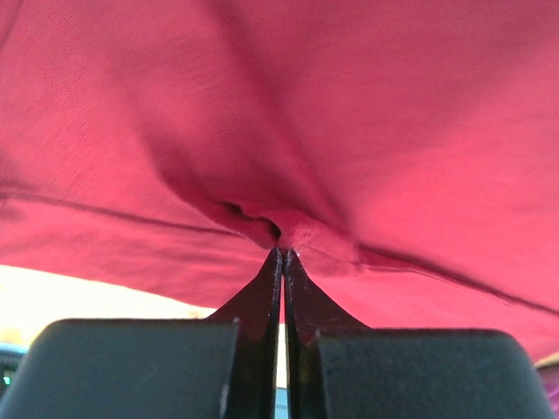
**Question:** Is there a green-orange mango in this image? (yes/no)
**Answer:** no

